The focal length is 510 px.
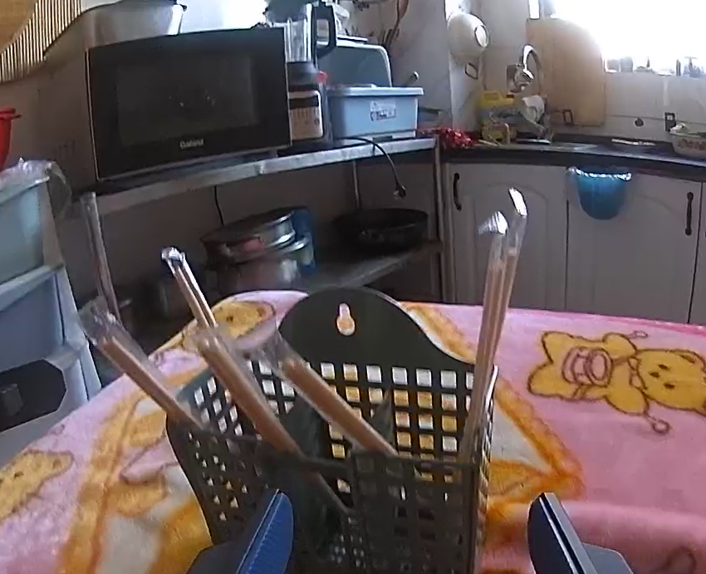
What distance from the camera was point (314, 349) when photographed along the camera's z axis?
1.005ft

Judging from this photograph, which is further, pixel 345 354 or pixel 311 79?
pixel 311 79

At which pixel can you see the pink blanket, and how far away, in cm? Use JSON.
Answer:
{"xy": [705, 488], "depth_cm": 28.9}

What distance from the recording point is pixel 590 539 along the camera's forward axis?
0.264 m

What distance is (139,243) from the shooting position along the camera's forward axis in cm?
126.8

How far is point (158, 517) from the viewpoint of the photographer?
0.346 metres

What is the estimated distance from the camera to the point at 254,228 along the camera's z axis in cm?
114.4

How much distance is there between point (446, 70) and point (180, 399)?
1.865 meters

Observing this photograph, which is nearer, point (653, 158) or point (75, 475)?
point (75, 475)

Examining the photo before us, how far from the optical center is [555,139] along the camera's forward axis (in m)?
1.855

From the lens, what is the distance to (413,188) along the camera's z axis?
175.7 cm

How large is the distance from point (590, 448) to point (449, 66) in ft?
5.836

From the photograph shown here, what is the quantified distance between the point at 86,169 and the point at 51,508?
26.81 inches

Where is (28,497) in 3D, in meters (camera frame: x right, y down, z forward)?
(-0.315, 0.179, 0.381)

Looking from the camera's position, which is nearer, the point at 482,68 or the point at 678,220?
the point at 678,220

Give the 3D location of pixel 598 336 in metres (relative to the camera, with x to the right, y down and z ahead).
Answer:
(0.292, 0.052, 0.559)

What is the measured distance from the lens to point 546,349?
543mm

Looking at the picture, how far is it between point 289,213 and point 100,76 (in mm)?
630
